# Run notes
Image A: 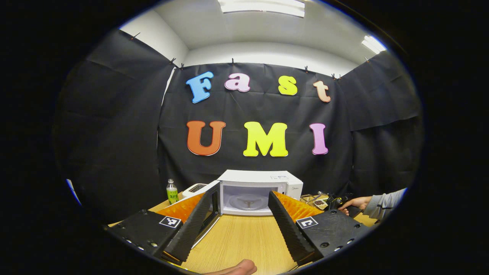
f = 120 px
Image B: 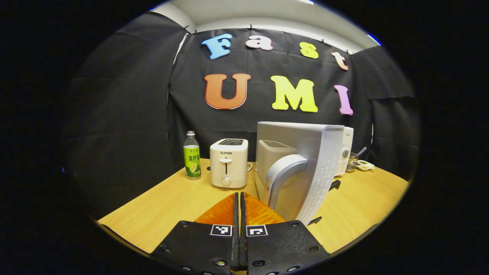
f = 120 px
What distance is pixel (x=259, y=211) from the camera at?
Approximately 9.6 centimetres.
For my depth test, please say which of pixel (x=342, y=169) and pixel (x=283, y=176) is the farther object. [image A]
Pixel (x=342, y=169), by depth.
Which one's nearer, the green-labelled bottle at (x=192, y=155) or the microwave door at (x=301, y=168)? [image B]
The microwave door, I think.
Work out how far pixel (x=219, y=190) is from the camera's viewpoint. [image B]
37.5 centimetres.
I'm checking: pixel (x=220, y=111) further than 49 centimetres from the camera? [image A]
Yep.
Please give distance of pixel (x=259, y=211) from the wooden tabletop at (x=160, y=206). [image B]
Approximately 31.6 centimetres.
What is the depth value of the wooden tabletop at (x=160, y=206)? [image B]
I'd say 23.3 centimetres.
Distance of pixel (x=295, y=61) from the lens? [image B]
72.1 centimetres or so.
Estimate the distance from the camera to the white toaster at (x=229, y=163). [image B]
Close to 37.1 centimetres.
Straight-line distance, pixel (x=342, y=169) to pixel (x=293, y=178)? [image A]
It comes to 74.9 centimetres.
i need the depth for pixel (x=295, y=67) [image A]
Depth: 103.0 centimetres.
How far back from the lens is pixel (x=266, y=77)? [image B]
Depth: 75.0 centimetres.
